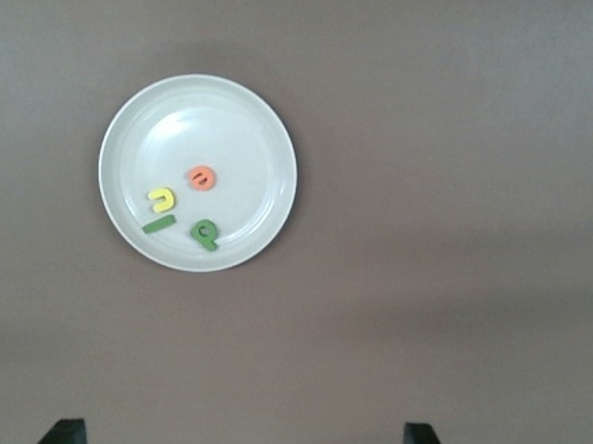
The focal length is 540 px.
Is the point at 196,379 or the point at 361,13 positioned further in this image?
the point at 196,379

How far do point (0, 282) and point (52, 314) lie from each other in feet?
0.210

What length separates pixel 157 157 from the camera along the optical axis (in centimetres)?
55.5

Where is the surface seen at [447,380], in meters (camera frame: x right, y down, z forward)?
(0.176, 0.186, 0.623)

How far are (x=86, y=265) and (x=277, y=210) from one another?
21.5cm

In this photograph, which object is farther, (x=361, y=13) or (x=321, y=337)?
(x=321, y=337)

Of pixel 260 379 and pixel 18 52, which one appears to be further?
pixel 260 379

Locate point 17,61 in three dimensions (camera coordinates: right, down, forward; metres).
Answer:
(-0.281, -0.161, 0.536)

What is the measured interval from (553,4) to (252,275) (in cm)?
42.4

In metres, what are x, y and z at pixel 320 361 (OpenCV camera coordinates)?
(0.027, 0.159, 0.609)

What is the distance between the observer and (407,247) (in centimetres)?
59.5

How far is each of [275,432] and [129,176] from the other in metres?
0.335

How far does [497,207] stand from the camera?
1.952 ft

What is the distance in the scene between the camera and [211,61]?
1.802 ft

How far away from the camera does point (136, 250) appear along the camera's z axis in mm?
576

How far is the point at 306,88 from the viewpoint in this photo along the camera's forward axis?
56.0 centimetres

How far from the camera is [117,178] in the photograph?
0.547 meters

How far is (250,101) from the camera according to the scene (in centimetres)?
53.8

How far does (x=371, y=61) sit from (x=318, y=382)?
1.173 feet

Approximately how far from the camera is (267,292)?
592mm

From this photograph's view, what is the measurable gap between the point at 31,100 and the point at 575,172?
0.583 metres
